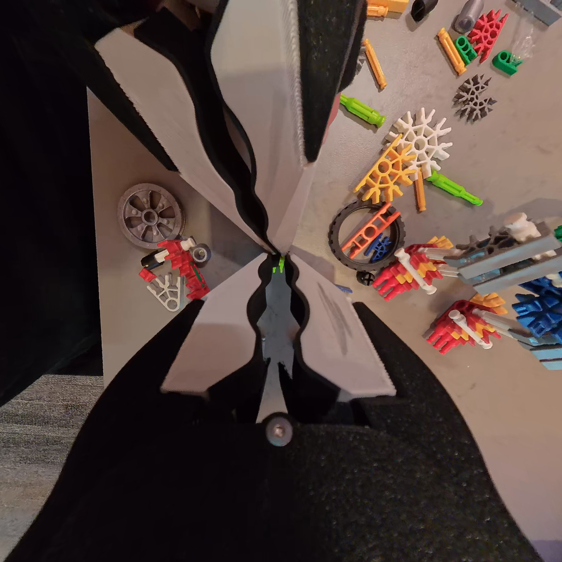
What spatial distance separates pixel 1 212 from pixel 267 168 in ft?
0.46

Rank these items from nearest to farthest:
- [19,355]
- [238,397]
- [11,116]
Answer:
[238,397], [11,116], [19,355]

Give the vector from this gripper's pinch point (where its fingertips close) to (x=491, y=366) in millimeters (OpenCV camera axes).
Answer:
(150, 76, 17)

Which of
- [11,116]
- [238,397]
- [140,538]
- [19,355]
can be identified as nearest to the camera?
[140,538]

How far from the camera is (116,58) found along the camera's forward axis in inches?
2.78

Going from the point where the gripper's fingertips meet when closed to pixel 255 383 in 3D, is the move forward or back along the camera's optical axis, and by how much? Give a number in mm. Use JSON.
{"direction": "back", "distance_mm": 80}

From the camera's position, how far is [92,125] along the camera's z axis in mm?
138

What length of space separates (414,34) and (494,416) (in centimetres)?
25.8

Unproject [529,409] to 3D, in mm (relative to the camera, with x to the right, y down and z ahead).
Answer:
(185, 95, 176)

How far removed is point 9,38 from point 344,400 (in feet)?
0.77

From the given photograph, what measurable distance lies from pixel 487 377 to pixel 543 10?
0.22m

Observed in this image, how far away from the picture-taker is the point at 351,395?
2.47 inches

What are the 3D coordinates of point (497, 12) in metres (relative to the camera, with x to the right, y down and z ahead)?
(0.116, -0.145, 0.127)

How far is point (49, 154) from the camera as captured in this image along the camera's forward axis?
5.28 inches

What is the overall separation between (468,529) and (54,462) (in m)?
1.57

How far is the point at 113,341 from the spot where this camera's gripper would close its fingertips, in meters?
0.13

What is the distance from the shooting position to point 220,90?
69mm

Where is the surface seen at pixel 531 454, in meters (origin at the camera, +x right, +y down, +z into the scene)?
(0.194, 0.135, 0.183)

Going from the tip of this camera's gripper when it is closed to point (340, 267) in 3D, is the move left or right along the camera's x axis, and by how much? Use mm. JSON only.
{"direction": "right", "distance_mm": 39}

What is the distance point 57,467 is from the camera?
3.323ft

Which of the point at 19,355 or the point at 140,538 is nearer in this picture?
the point at 140,538

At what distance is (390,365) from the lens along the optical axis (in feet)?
0.23

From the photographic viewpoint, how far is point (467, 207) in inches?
5.87

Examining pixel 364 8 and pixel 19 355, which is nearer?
pixel 364 8

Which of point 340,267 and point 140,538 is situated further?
point 340,267

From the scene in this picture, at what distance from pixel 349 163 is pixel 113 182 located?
14.4 centimetres

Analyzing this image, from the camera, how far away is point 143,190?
13.9 centimetres
